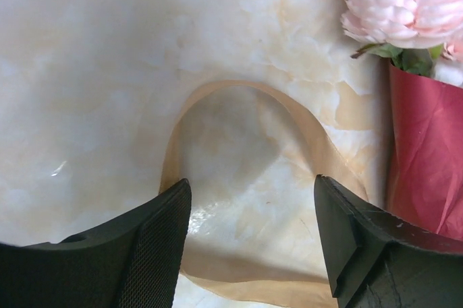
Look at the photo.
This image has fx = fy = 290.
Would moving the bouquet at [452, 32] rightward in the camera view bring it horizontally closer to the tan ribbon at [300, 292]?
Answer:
no
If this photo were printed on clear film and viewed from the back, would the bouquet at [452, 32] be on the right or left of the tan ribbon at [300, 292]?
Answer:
left
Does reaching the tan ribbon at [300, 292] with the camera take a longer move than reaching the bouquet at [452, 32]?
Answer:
yes
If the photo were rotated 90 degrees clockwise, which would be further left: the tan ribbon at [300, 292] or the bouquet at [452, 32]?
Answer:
the tan ribbon
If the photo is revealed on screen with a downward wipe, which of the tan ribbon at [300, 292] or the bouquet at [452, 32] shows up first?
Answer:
the bouquet
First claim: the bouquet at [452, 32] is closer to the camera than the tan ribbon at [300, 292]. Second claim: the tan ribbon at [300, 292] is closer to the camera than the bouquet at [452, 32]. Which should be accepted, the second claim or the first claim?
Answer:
the first claim
